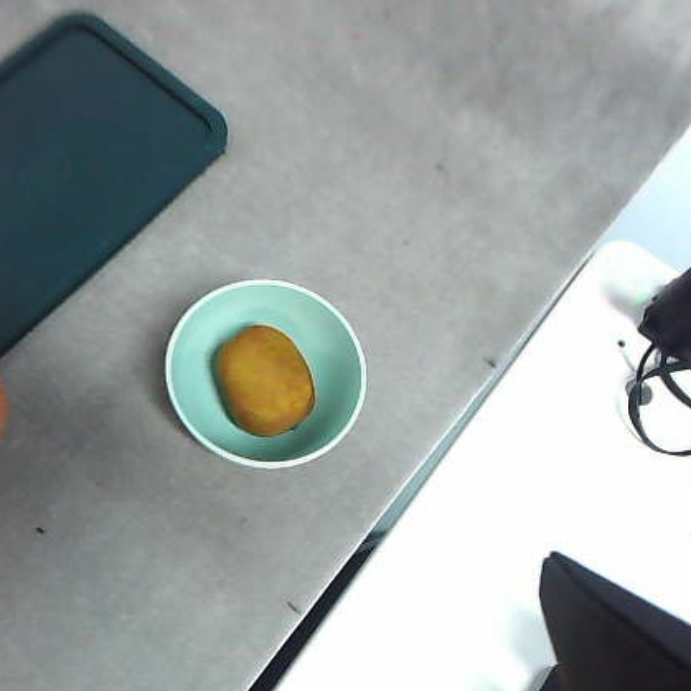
What's the horizontal offset of the brownish-orange fruit from the tool tip in this view?
Left by 0.2 inches

Please estimate how far the mint-green bowl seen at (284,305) lies ahead of the gripper tips along its pointing axis.
14.1 inches

Checking: how far is the brownish-orange fruit from my camera right now?
17.9 inches

What's the horizontal offset of the mint-green bowl from the tool tip in this view?
Right by 0.4 inches

